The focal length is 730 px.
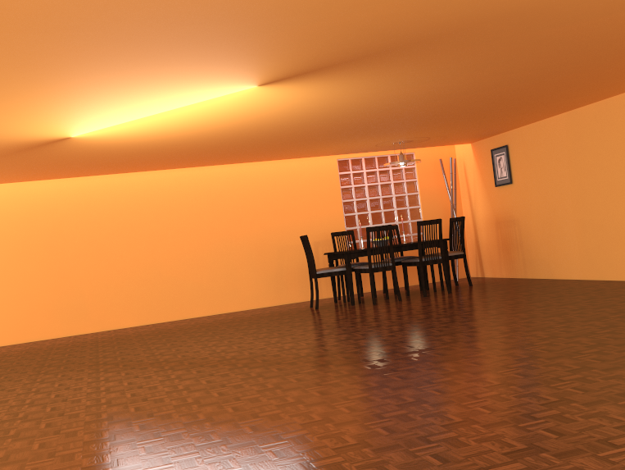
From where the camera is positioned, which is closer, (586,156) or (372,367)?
(372,367)

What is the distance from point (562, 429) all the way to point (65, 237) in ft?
22.4

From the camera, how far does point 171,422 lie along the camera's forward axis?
10.7 feet

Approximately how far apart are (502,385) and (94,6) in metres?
2.29

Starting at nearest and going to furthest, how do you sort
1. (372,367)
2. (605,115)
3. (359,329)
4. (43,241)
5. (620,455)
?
(620,455)
(372,367)
(359,329)
(605,115)
(43,241)

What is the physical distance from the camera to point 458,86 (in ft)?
17.3

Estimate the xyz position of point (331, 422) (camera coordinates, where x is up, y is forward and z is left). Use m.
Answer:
(-0.75, 2.89, -0.08)

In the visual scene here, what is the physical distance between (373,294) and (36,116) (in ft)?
13.0

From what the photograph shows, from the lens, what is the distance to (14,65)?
3.43 m

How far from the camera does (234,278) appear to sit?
28.6 feet

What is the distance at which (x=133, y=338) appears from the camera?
7091 mm

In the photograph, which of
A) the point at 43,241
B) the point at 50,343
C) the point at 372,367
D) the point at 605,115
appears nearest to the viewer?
the point at 372,367

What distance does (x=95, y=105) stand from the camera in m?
4.48

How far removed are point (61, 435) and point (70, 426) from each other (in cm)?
16

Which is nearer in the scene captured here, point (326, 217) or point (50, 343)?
point (50, 343)

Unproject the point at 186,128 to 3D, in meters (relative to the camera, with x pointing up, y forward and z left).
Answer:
(0.83, 5.66, 0.98)

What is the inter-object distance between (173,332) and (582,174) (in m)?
4.36

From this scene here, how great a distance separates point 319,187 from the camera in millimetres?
9066

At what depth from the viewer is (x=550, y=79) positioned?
5424mm

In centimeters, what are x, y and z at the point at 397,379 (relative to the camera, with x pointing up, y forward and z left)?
(-71, 357, -42)

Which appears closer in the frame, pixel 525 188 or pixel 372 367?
pixel 372 367

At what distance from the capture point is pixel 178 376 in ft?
14.7

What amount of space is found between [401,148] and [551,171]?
187cm
